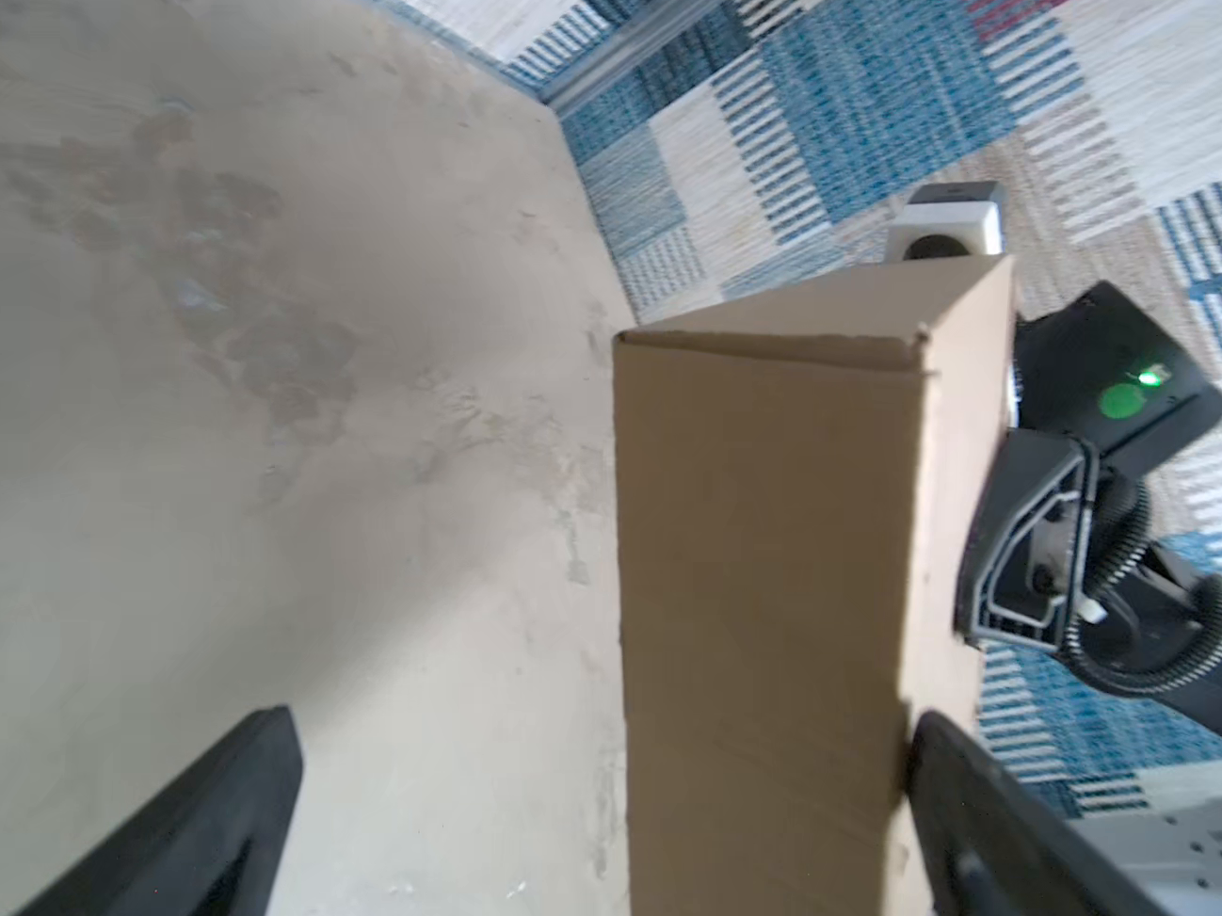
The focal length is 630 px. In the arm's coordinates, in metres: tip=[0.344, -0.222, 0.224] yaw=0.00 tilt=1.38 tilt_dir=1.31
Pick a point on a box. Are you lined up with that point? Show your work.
Box: at (765, 583)
Spot straight below the gripper: (7, 905)
Offset right in the image ≈ 0.010 m
Offset up in the image ≈ 0.020 m
Image right, in the arm's axes = (cos(yaw), sin(yaw)) = (cos(0.00), sin(0.00)) = (1.000, 0.000)
Image up, in the arm's axes = (-sin(yaw), cos(yaw)) = (0.000, 1.000)
Move = offset right × image right + offset up × image up = 0.010 × (1.000, 0.000) + 0.020 × (0.000, 1.000) = (0.010, 0.020) m
New position = tip + move = (0.344, -0.222) + (0.010, 0.020) = (0.354, -0.202) m
Length of the move = √(0.010² + 0.020²) = 0.022 m
Lined up (within 0.02 m)? 0.022 ≥ 0.02, so no
